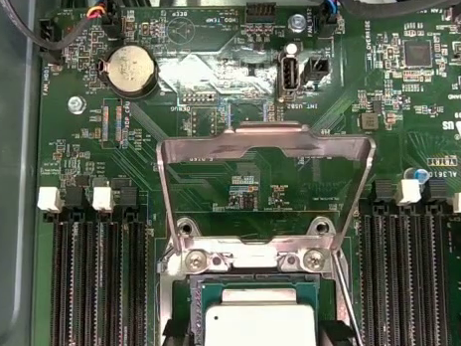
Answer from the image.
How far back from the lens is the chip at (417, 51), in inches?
6.6 inches.
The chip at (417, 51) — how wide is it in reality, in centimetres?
1.2 centimetres.
